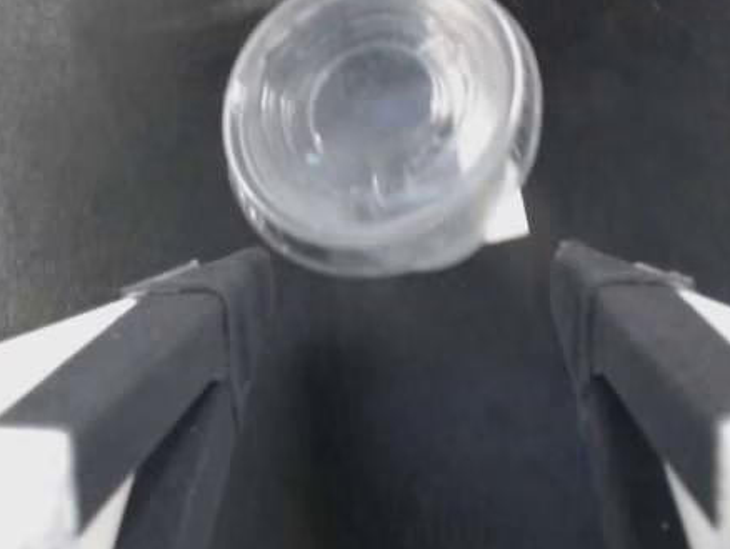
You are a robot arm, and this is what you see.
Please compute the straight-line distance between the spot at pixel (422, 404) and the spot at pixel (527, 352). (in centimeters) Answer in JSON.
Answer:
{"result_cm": 1.8}
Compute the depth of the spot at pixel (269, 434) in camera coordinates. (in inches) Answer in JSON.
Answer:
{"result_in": 6.8}
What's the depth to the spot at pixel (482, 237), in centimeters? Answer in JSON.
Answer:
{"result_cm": 17.4}
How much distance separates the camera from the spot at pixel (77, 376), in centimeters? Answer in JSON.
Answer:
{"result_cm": 8.1}
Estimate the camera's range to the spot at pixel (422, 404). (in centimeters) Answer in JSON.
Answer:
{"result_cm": 16.8}
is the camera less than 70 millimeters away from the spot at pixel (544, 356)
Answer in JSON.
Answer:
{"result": false}
